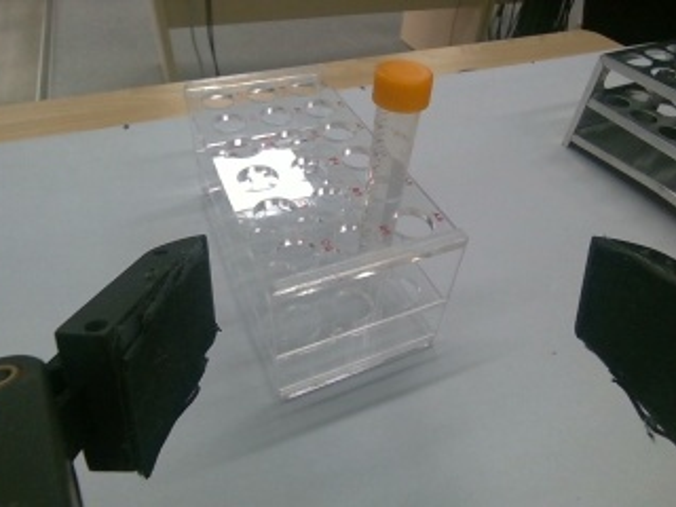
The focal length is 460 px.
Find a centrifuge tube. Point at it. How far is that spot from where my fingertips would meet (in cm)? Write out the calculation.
Where the fingertips would meet: at (389, 261), depth ≈ 11.2 cm
Centrifuge tube: at (402, 79), depth ≈ 15.6 cm
Forward = object depth - fingertip depth = 15.6 - 11.2 = 4.4 cm
Right of the fingertips ≈ 0.9 cm
Down from the fingertips ≈ -6.1 cm
Total distance = sqrt(forward^2 + right^2 + down^2) = sqrt(4.4^2 + 0.9^2 + (-6.1)^2) = 7.6 cm
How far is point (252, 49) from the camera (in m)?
2.059
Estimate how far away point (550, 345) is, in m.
0.230
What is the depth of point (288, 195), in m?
0.192
